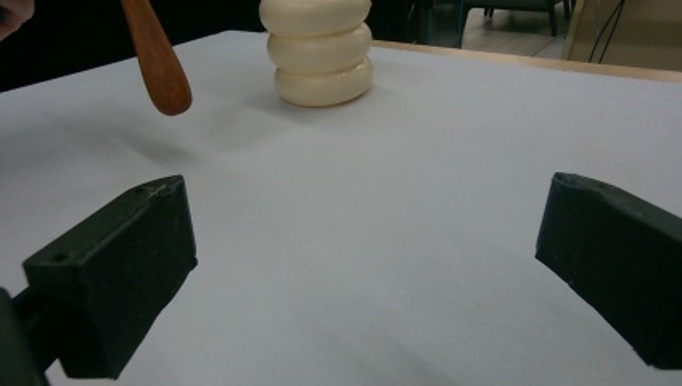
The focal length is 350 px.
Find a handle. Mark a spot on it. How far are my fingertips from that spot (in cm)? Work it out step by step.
Where the fingertips would meet: pixel (368, 213), depth ≈ 11.2 cm
Handle: pixel (166, 84), depth ≈ 25.0 cm
Forward = object depth − fingertip depth = 25.0 − 11.2 = 13.8 cm
Right of the fingertips ≈ -13.4 cm
Down from the fingertips ≈ -8.4 cm
Distance = √(forward² + right² + down²) = √(13.8² + (-13.4)² + (-8.4)²) = 21.0 cm
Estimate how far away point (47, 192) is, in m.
0.27
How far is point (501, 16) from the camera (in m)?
3.44
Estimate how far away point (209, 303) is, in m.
0.17
